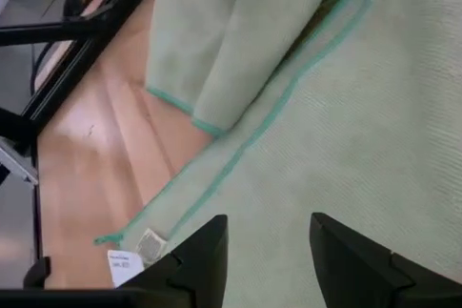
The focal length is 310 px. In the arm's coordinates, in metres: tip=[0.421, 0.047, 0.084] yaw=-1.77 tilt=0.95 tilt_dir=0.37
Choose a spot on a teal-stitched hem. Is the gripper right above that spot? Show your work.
Teal-stitched hem: at (168, 98)
Where the gripper would land: (351, 254)
Error right in the image ~ -0.155 m
Error up in the image ~ 0.162 m
Image right, in the arm's axes = (cos(yaw), sin(yaw)) = (cos(-1.77), sin(-1.77)) = (-0.198, -0.980)
Image up, in the arm's axes = (-sin(yaw), cos(yaw)) = (0.980, -0.198)
Move = error right * image right + error up * image up = -0.155 * (-0.198, -0.980) + 0.162 * (0.980, -0.198) = (0.189, 0.120) m
Goal = tip + move = (0.421, 0.047) + (0.189, 0.120) = (0.610, 0.167) m
Distance to move = sqrt(0.189**2 + 0.120**2) = 0.224 m
Lined up (within 0.02 m)? 0.224 >= 0.02, so no
